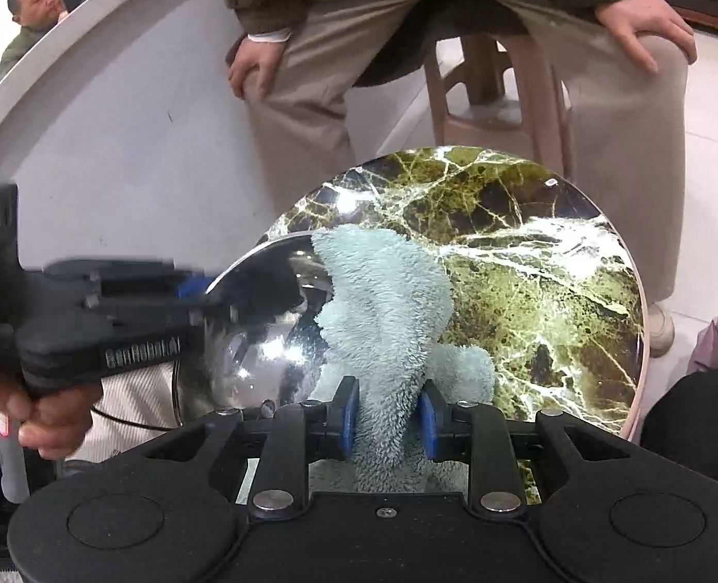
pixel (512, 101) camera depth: 1.013 m
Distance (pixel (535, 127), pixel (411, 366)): 0.756 m
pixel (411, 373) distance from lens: 0.125 m
